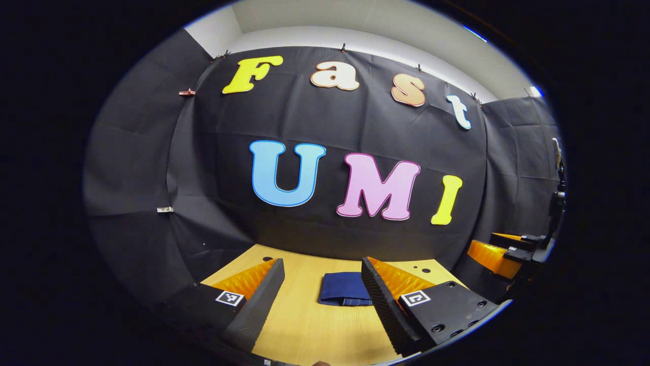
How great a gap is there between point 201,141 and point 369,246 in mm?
1089

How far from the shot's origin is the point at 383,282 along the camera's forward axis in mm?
93

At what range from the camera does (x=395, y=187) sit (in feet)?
2.192

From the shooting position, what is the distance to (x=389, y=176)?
0.664 m

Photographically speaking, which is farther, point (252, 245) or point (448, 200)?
point (252, 245)

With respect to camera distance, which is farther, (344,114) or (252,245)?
(252,245)

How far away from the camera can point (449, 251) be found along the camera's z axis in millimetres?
718

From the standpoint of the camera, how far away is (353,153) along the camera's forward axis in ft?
2.160

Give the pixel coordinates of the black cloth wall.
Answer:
[329, 122]

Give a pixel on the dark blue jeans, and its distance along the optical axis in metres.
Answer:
[343, 294], 0.443 metres

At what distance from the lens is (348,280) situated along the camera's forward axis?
0.539 meters

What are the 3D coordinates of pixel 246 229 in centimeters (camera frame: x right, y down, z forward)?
(-43.2, 26.8, 78.8)

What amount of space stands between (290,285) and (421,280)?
621 millimetres

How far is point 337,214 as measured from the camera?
70.4 centimetres

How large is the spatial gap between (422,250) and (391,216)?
0.366 metres

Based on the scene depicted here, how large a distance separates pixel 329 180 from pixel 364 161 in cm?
17.3

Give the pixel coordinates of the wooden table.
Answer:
[315,331]

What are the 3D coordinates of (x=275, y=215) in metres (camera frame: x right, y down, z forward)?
(-0.229, 0.159, 0.726)

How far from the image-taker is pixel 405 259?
763 mm
